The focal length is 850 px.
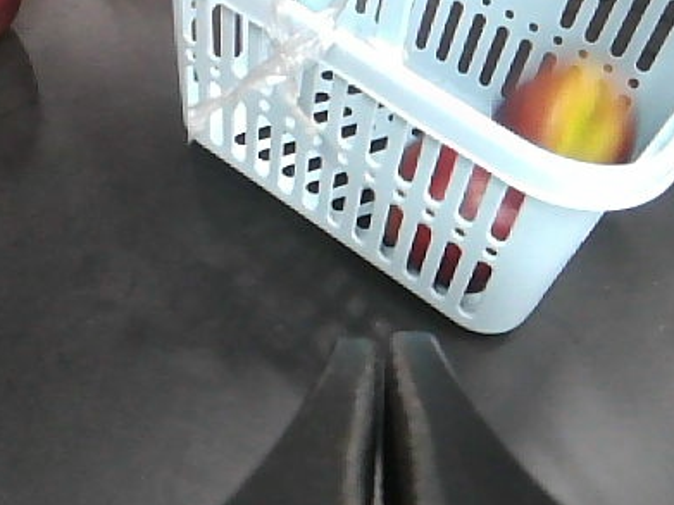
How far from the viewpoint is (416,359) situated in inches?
4.23

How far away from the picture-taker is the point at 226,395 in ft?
1.334

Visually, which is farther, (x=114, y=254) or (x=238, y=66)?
(x=114, y=254)

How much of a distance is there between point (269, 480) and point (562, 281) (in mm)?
414

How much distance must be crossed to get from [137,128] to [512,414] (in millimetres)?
264

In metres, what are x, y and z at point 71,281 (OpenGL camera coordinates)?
(-0.132, -0.014, -0.431)

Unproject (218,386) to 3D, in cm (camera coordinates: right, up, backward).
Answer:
(-5.6, -6.3, -40.8)

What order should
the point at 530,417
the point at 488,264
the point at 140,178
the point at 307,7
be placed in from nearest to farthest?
the point at 307,7
the point at 488,264
the point at 530,417
the point at 140,178

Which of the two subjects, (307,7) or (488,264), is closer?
(307,7)

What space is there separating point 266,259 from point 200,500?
5.09 inches

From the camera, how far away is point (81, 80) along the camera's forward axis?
0.515 metres

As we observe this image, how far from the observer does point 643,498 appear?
404mm

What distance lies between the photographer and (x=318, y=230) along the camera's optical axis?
1.542 ft

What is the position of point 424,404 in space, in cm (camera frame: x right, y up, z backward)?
(0.9, -1.7, -9.5)

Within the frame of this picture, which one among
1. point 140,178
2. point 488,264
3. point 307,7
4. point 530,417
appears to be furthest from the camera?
point 140,178

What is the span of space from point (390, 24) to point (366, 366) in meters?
0.243

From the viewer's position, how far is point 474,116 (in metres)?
0.320

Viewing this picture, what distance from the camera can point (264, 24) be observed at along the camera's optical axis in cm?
35.4

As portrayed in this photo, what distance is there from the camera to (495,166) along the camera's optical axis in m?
0.321

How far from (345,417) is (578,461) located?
34.9 centimetres

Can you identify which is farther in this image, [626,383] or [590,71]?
[590,71]

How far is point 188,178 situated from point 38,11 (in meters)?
0.170

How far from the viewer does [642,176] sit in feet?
1.043
